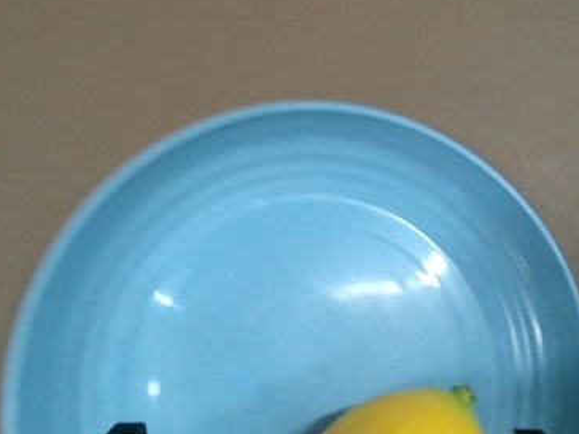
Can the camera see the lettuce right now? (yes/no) no
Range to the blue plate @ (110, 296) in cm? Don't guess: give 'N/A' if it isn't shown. The blue plate @ (110, 296) sits about 21.6 cm away.
